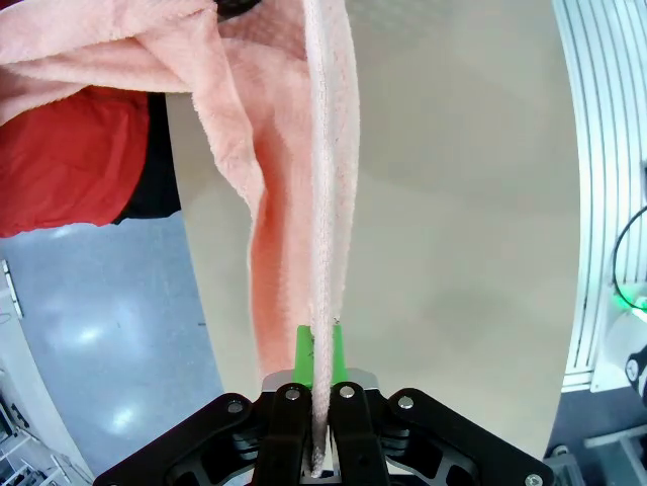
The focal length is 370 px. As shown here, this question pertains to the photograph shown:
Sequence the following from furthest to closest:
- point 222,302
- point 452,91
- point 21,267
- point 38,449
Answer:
point 38,449 → point 21,267 → point 222,302 → point 452,91

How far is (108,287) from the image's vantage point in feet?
6.071

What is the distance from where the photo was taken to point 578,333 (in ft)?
1.925

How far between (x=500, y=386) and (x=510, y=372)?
0.096 ft

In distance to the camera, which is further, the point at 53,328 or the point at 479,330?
the point at 53,328

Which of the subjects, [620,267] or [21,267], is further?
[21,267]

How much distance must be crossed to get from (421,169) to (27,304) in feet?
9.962

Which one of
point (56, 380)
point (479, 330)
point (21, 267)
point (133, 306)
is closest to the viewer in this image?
point (479, 330)

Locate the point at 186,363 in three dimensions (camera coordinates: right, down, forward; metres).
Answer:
(-0.736, 0.622, 1.828)

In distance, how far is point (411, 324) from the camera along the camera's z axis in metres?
0.519

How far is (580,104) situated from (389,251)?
432 mm

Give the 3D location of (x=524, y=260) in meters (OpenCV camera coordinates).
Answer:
(0.277, 0.016, 0.454)

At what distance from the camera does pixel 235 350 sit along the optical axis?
2.008ft

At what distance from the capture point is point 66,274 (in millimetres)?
1948

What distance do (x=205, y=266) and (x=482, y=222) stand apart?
0.429 m

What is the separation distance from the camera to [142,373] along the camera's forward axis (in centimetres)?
196.0

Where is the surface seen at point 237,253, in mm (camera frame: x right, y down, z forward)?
(-133, 8, 561)

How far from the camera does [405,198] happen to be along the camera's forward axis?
1.562 ft

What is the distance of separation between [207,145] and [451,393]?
54.3cm

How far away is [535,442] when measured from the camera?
0.516 metres

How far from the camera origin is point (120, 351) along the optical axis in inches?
77.39

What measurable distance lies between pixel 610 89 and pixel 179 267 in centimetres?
174.1

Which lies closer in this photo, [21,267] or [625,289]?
[625,289]
